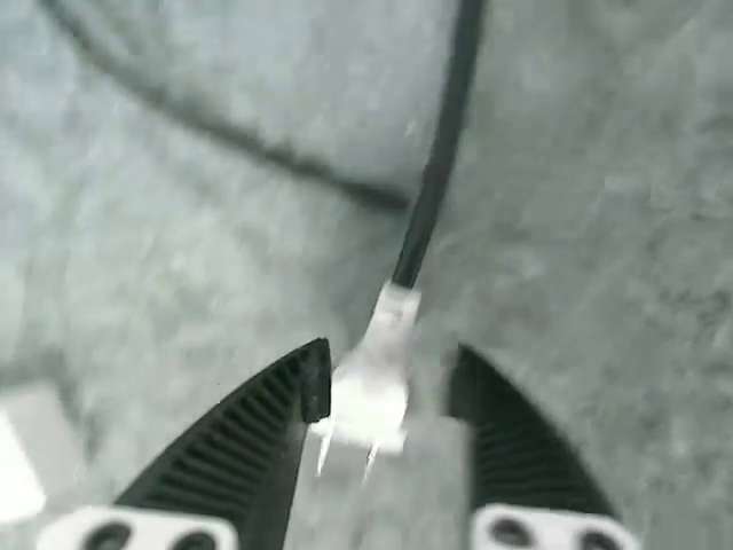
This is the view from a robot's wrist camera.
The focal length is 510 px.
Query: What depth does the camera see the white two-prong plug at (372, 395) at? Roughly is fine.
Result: 5 inches
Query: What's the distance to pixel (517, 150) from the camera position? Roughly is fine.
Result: 5 inches
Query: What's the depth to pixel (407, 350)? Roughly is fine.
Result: 5 inches
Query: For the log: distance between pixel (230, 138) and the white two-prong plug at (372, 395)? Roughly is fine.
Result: 3 inches
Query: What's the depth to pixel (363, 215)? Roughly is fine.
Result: 5 inches
